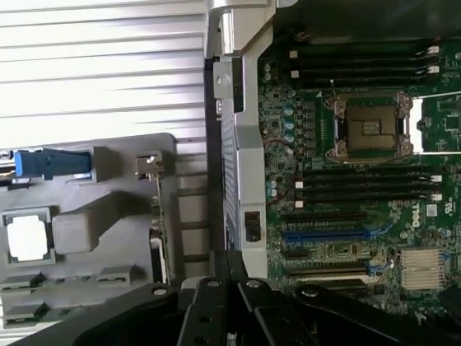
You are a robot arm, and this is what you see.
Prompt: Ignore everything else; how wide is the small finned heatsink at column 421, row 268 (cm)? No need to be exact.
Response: Best guess: 5 cm.

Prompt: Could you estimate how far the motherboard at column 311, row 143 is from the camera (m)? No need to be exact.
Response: Depth: 0.35 m.

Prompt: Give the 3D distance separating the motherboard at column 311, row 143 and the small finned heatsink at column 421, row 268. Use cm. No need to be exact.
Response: That's roughly 19 cm.

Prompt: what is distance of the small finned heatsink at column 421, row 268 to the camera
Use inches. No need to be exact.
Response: It's roughly 14 in from the lens.

